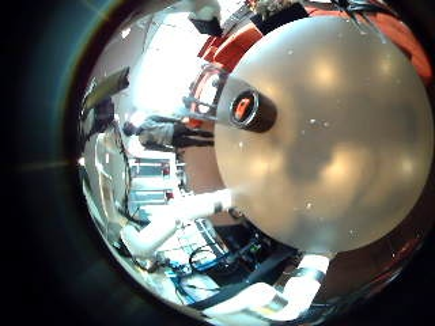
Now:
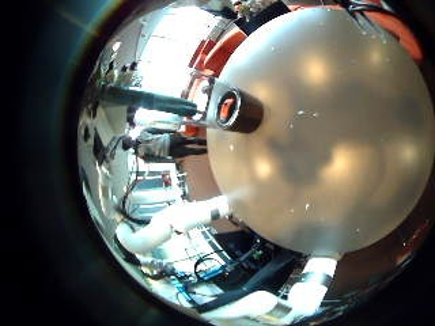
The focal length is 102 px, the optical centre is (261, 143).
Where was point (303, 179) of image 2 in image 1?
[307, 180]
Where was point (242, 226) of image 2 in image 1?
[242, 220]
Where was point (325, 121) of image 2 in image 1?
[333, 130]
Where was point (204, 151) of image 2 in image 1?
[207, 144]
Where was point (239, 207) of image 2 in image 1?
[242, 202]
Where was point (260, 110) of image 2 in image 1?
[273, 112]
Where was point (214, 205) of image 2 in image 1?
[217, 199]
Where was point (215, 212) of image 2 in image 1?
[217, 205]
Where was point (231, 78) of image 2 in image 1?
[246, 77]
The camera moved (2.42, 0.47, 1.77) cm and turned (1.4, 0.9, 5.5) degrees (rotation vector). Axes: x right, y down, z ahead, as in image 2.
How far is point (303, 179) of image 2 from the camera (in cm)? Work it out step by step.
Match in image 1: (307, 180)
Lens distortion: too large to triangulate
Depth ≈ 20.7 cm
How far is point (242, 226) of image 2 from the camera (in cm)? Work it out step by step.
Match in image 1: (242, 220)
Lens distortion: too large to triangulate
Depth ≈ 45.6 cm
